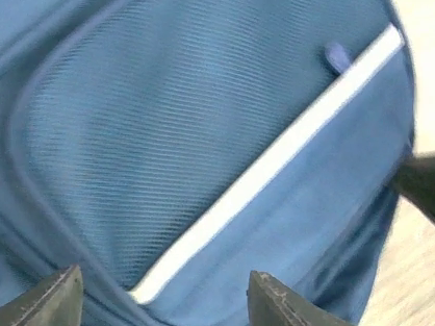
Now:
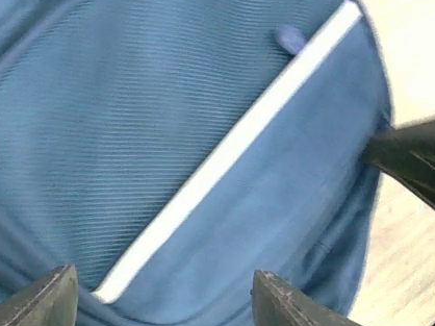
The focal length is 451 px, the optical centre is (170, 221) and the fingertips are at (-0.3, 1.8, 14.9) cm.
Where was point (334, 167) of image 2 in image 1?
[365, 188]
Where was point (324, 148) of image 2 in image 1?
[357, 169]
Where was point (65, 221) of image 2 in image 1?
[109, 216]
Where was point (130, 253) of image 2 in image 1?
[167, 255]
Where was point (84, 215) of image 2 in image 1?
[128, 212]
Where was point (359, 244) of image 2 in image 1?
[372, 266]
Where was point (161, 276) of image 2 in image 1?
[195, 281]
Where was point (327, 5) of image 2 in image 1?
[373, 27]
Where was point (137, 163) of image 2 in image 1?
[184, 164]
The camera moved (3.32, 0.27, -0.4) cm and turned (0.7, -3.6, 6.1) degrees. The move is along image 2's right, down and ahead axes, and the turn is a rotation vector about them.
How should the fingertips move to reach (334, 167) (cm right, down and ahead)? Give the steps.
Same point in image 1: (365, 188)
Lens distortion: small
Corrected for the turn = (365, 188) rotated by (-0.7, 3.6, -6.1) degrees = (395, 170)
Parallax in x = 395 − 334 = 61 px
Pixels from centre = 395 − 170 = 225 px
Depth = (focal length × move right − pixels from centre × move ahead) / parallax = (451 × 3.32 − 225 × (-0.4)) / 61 = (1497.32 − (-90)) / 61 = 1587.32 / 61 = 26.0 cm
Right of the camera = (x − centre x) × depth / focal length = (334 − 170) × 26.0 / 451 = 9.5 cm
Down from the camera = (y − centre y) × depth / focal length = (167 − 221) × 26.0 / 451 = -3.1 cm
From the fingertips = (right, down, depth) − fingertips = (9.5, -3.1, 26.0) − (-0.3, 1.8, 14.9) = (9.8, -4.9, 11.1) cm
If I closed now, would that point be between the fingertips? no
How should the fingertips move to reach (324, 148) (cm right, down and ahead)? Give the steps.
Same point in image 1: (357, 169)
Lens distortion: small
Corrected for the turn = (357, 169) rotated by (-0.7, 3.6, -6.1) degrees = (384, 152)
Parallax in x = 384 − 324 = 60 px
Pixels from centre = 384 − 170 = 214 px
Depth = (focal length × move right − pixels from centre × move ahead) / parallax = (451 × 3.32 − 214 × (-0.4)) / 60 = (1497.32 − (-85.6)) / 60 = 1582.92 / 60 = 26.4 cm
Right of the camera = (x − centre x) × depth / focal length = (324 − 170) × 26.4 / 451 = 9.0 cm
Down from the camera = (y − centre y) × depth / focal length = (148 − 221) × 26.4 / 451 = -4.3 cm
From the fingertips = (right, down, depth) − fingertips = (9.0, -4.3, 26.4) − (-0.3, 1.8, 14.9) = (9.3, -6.1, 11.5) cm
If I closed now, would that point be between the fingertips? no
